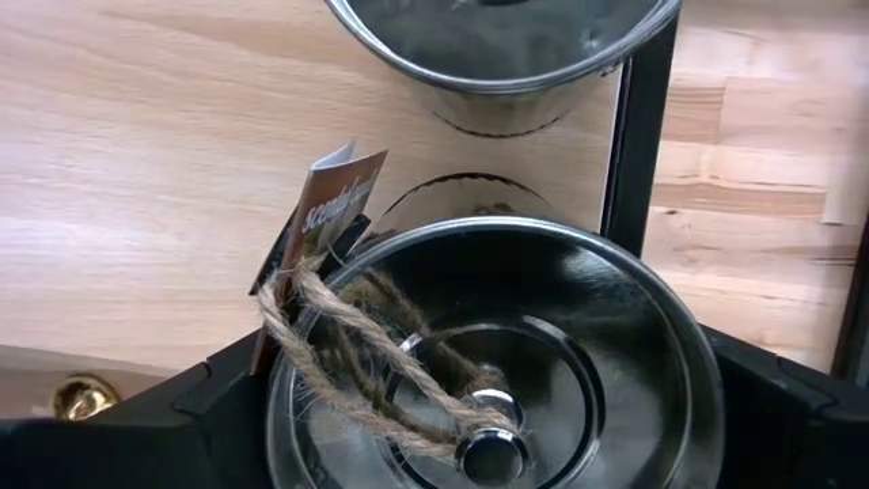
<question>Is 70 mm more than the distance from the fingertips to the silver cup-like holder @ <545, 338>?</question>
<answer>Yes.</answer>
